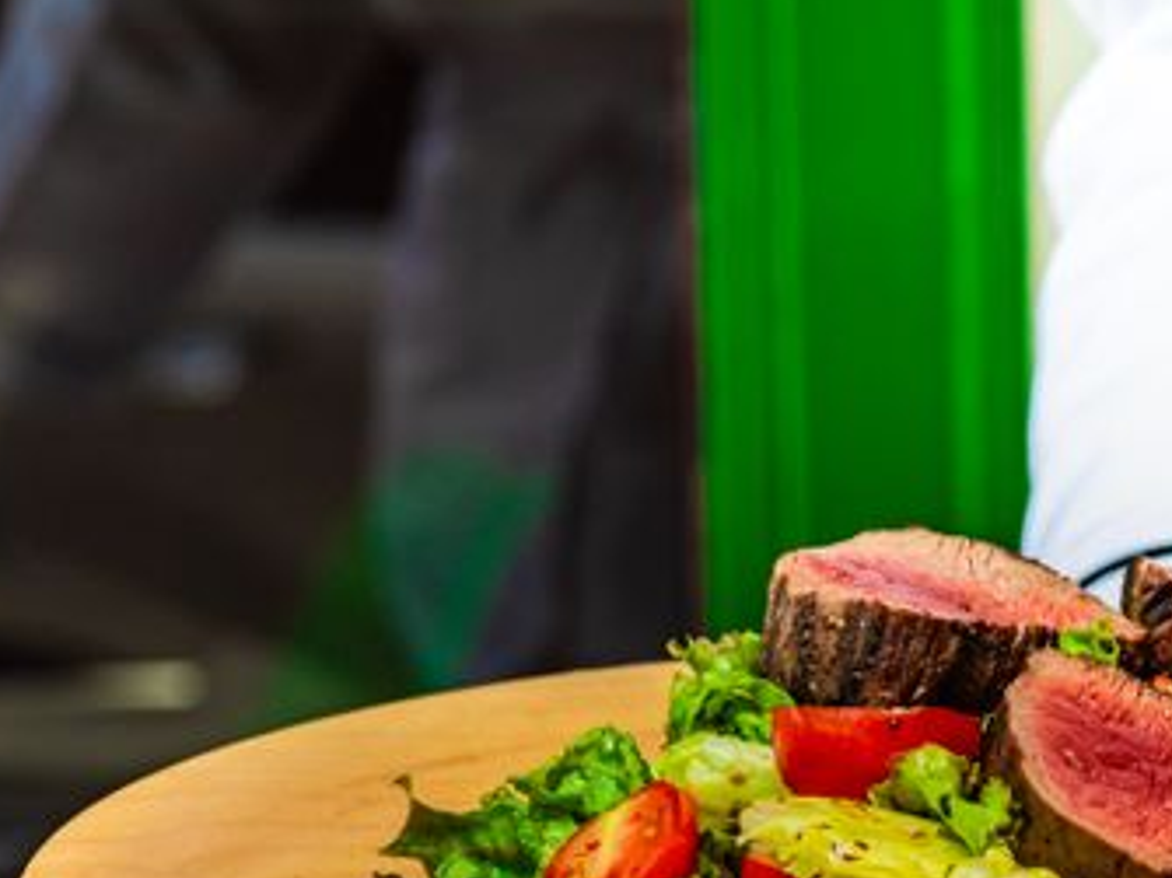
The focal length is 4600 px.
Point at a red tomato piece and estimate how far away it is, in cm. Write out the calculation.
Pixel: (862, 743)
Edge pixels: (778, 757), (981, 725)
Span in the image = √((981 − 778)² + (757 − 725)²) = 206 px
True span ≈ 3.4 cm
Distance = focal length × true span ÷ span in the image = 4600 × 3.4 ÷ 206 = 75.9 cm
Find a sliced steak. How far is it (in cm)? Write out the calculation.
Pixel: (914, 620)
Edge pixels: (764, 627), (1135, 627)
Span in the image = 1135 − 764 = 371 px
True span ≈ 6.4 cm
Distance = focal length × true span ÷ span in the image = 4600 × 6.4 ÷ 371 = 79.4 cm
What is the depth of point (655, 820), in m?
0.739
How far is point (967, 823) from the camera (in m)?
0.739
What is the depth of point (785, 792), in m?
0.762
